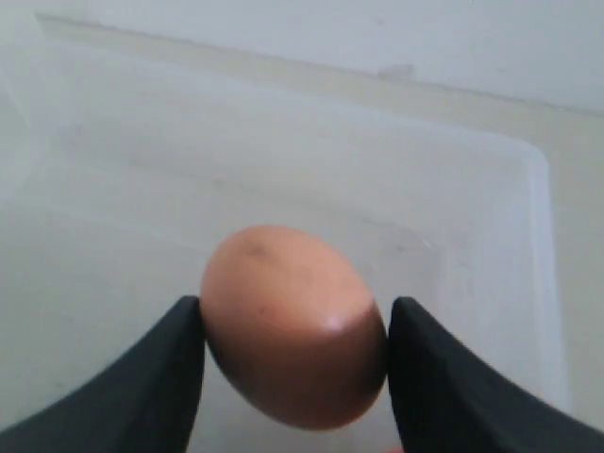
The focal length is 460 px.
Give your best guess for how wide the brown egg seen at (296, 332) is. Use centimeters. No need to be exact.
4 cm
